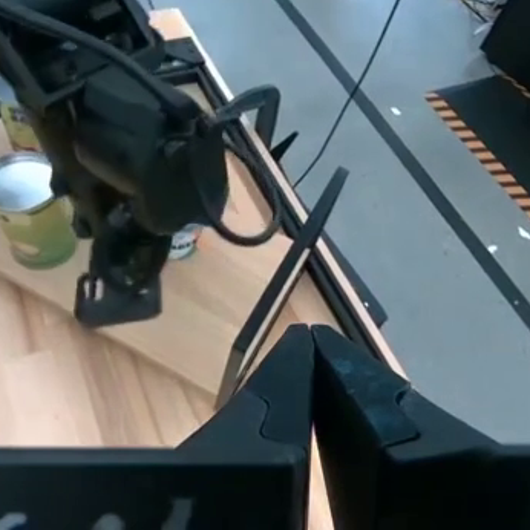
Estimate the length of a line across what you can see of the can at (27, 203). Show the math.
Actual span ≈ 11.2 cm
Edges: (4, 157), (58, 264)
Span in pixels = sqrt((58 - 4)^2 + (264 - 157)^2) = 120 px
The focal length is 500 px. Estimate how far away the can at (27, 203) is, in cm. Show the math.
Depth = focal length * actual span / span in pixels = 500 * 11.2 / 120 = 46.7 cm
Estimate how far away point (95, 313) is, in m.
0.324
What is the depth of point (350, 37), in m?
2.435
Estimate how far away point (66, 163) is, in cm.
31.1
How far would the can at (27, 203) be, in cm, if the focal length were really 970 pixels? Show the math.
Depth = focal length * actual span / span in pixels = 970 * 11.2 / 120 = 90.5 cm
